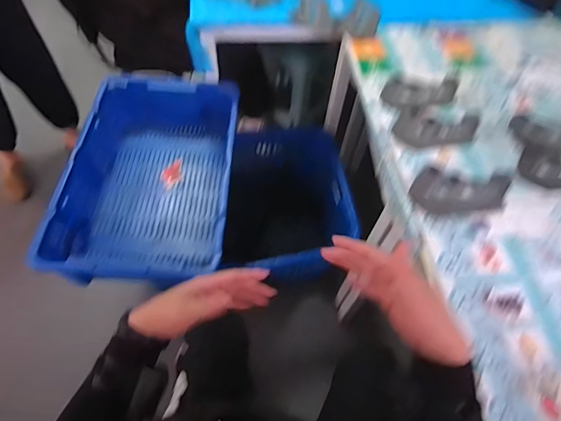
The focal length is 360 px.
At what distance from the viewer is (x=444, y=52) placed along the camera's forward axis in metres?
0.991

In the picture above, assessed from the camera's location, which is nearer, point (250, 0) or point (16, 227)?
point (250, 0)

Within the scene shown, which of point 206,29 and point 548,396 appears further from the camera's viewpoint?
point 206,29

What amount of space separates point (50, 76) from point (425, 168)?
54.98 inches

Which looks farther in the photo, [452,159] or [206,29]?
[206,29]

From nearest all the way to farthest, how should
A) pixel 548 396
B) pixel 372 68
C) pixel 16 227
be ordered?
pixel 548 396, pixel 372 68, pixel 16 227

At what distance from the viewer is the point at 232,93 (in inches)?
45.50

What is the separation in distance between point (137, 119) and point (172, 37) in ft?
1.461

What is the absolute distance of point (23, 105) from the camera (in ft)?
4.546

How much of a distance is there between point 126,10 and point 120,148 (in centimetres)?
57.5

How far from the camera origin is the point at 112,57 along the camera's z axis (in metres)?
1.433

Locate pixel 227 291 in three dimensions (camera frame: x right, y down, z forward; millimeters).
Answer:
(-75, 115, 509)

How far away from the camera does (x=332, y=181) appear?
1.277m

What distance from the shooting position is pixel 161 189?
3.764 ft

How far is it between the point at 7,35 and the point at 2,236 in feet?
2.896

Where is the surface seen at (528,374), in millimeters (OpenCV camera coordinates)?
(381, 253, 553)

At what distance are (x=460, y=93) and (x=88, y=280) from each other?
3.503ft

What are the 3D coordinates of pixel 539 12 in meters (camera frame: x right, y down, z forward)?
(0.809, -0.617, 1.120)

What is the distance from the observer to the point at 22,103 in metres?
1.379

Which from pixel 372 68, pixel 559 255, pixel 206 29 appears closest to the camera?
pixel 559 255

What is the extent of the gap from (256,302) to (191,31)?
87.1 centimetres

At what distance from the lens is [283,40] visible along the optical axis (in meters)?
1.074

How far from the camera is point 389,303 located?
1.454ft
